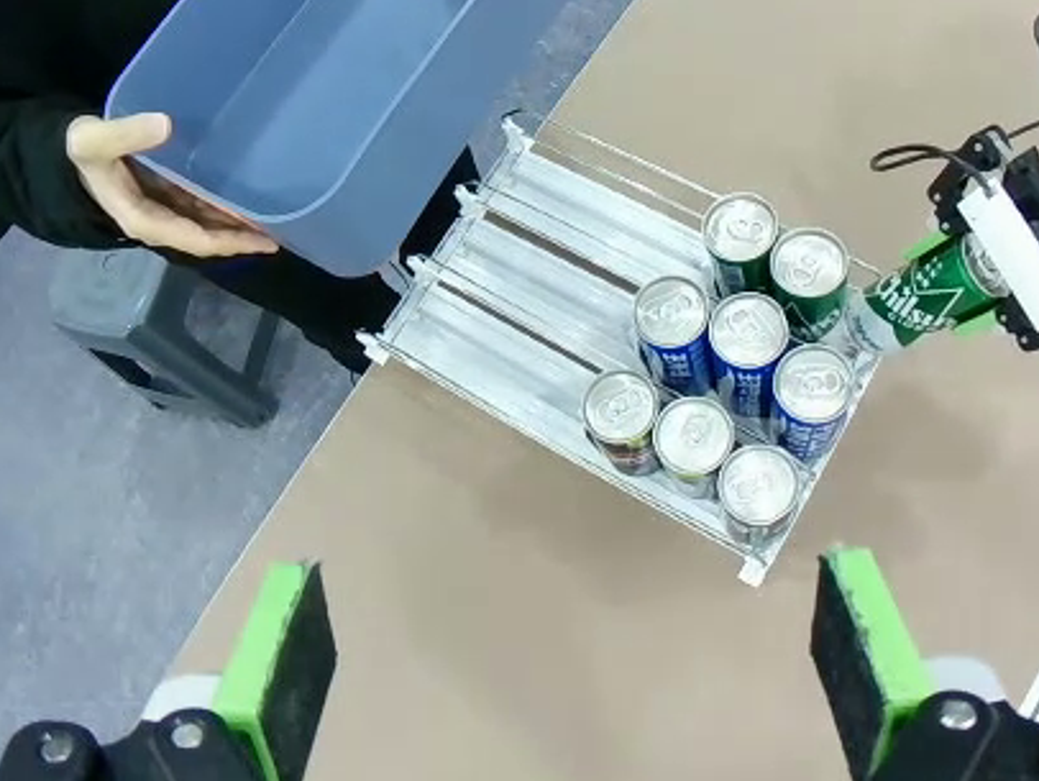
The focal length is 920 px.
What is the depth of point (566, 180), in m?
0.807
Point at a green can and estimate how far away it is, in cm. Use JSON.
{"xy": [948, 280], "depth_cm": 54.9}
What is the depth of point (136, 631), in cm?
162.7
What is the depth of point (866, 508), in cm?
66.3
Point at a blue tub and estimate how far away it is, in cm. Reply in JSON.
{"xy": [346, 42], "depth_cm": 61.3}
